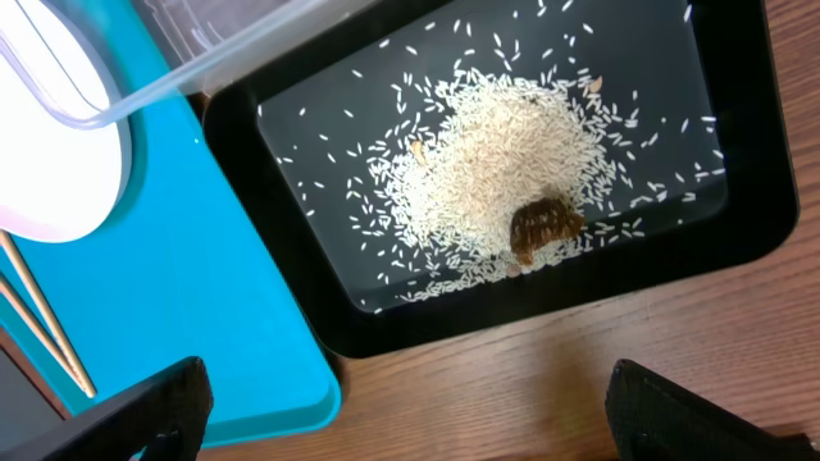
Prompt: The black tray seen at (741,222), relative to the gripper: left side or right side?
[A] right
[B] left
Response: A

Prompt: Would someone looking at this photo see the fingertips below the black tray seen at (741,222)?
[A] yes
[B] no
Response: A

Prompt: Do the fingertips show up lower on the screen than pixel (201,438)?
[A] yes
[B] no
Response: B

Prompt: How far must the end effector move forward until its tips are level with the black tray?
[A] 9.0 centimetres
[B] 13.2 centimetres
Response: B

